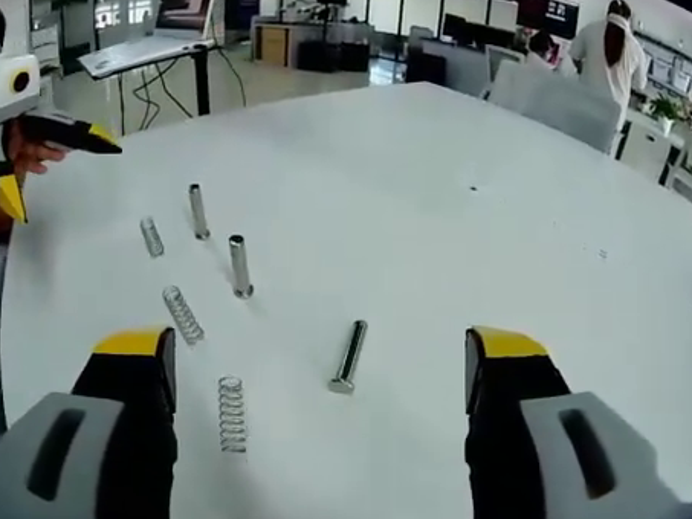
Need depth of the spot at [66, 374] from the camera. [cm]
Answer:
The spot at [66, 374] sits about 17.2 cm away.
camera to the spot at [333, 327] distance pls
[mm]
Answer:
Its depth is about 268 mm.
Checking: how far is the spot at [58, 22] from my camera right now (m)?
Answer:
2.569 m or so.
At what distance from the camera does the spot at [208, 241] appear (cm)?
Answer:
Somewhere near 33.1 cm.
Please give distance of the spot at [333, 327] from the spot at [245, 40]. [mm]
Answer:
Approximately 5994 mm.
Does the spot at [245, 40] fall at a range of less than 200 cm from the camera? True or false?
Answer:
false
